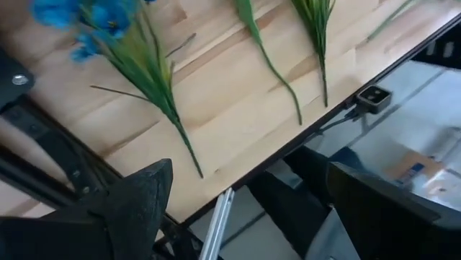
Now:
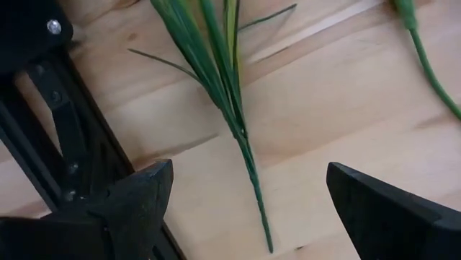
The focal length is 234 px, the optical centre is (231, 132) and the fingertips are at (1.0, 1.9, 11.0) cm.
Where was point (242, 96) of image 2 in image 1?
[173, 97]
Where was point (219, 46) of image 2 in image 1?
[158, 77]
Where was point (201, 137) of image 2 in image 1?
[146, 125]
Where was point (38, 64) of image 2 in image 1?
[11, 109]
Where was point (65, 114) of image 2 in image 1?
[50, 140]
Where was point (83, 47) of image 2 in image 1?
[36, 82]
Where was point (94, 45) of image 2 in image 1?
[45, 78]
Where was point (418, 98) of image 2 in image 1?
[267, 77]
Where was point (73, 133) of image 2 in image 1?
[62, 151]
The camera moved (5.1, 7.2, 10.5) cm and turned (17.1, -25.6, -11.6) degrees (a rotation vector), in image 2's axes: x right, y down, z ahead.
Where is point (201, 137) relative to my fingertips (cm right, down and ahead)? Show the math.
In image 1: (146, 125)
Lens distortion: small
With the camera's turn undone = (146, 125) rotated by (-17.1, 25.6, 11.6) degrees = (249, 189)
Parallax in y = 189 - 137 = 52 px
Pixels from centre = 189 - 132 = 57 px
Depth = (focal length * move down - pixels from centre * move ahead) / parallax = (234 * 7.2 - 57 * 10.5) / 52 = (1684.8 - 598.5) / 52 = 1086.3 / 52 = 20.9 cm
Right of the camera = (x - centre x) * depth / focal length = (201 - 231) * 20.9 / 234 = -2.7 cm
Down from the camera = (y - centre y) * depth / focal length = (137 - 132) * 20.9 / 234 = 0.4 cm
From the fingertips = (right, down, depth) - fingertips = (-2.7, 0.4, 20.9) - (1.0, 1.9, 11.0) = (-3.7, -1.5, 9.9) cm
Would closing now pinch that exact spot? no
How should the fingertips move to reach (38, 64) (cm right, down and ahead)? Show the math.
In image 1: (11, 109)
Lens distortion: small
With the camera's turn undone = (11, 109) rotated by (-17.1, 25.6, 11.6) degrees = (157, 153)
Parallax in x = 157 - 38 = 119 px
Pixels from centre = 157 - 231 = -74 px
Depth = (focal length * move right - pixels from centre * move ahead) / parallax = (234 * 5.1 - (-74) * 10.5) / 119 = (1193.4 - (-777)) / 119 = 1970.4 / 119 = 16.6 cm
Right of the camera ≈ -13.9 cm
Down from the camera ≈ -4.8 cm
From the fingertips = (right, down, depth) - fingertips = (-13.9, -4.8, 16.6) - (1.0, 1.9, 11.0) = (-14.9, -6.7, 5.6) cm
Would closing now pinch that exact spot? no
